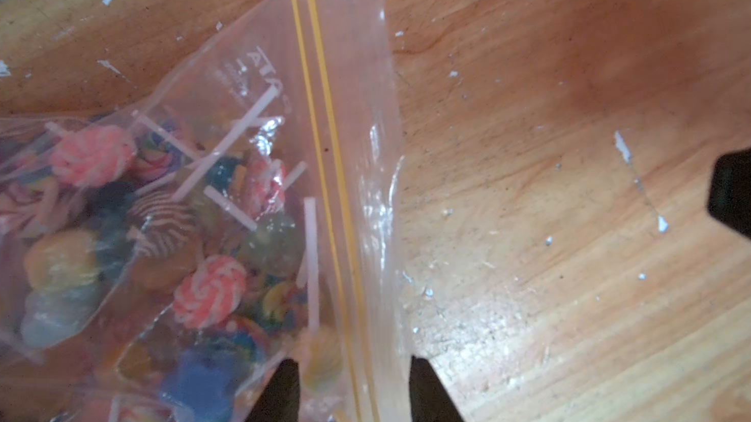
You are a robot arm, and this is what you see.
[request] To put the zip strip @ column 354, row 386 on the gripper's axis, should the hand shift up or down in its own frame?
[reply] Down
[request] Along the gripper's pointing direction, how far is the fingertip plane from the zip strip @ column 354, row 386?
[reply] 0.02 m
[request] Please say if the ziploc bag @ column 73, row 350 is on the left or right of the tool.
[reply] Left
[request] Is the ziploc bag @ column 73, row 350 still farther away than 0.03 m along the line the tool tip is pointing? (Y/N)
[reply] N
